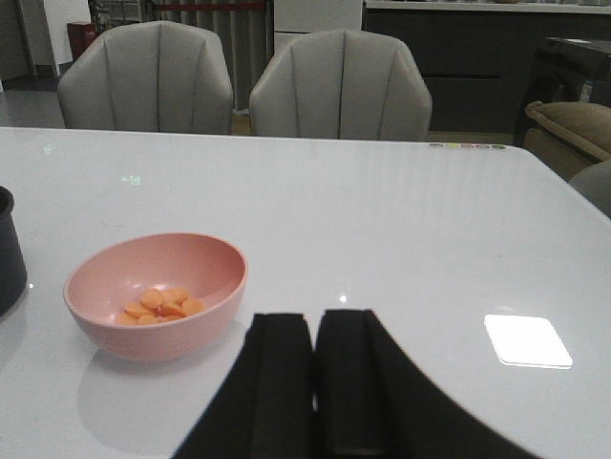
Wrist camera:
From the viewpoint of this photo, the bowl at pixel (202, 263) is 42.1cm away.
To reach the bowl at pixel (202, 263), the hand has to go left.
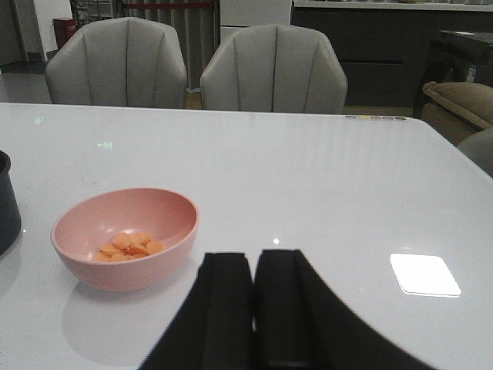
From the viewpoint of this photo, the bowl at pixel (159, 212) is 42.4cm away.
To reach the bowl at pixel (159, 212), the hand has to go left.
